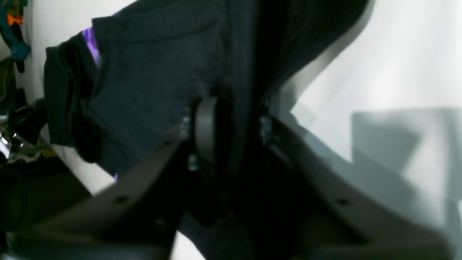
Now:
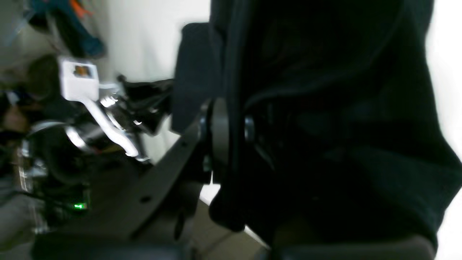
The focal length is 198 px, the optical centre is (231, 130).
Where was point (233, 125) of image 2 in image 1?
on the gripper
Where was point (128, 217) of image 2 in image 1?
on the gripper
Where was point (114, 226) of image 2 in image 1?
on the gripper
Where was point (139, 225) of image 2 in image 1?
on the gripper
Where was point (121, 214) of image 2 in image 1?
on the gripper
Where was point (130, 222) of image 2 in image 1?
on the gripper
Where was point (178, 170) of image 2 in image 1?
on the gripper
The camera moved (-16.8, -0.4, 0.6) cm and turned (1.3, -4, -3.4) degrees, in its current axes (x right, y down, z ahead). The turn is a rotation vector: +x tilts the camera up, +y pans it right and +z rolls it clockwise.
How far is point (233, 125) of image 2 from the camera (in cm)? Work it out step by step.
In image 1: it moves with the camera, so can't triangulate
Depth ≈ 9.7 cm
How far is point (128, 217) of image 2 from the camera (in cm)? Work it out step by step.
In image 1: it moves with the camera, so can't triangulate
Depth ≈ 5.0 cm
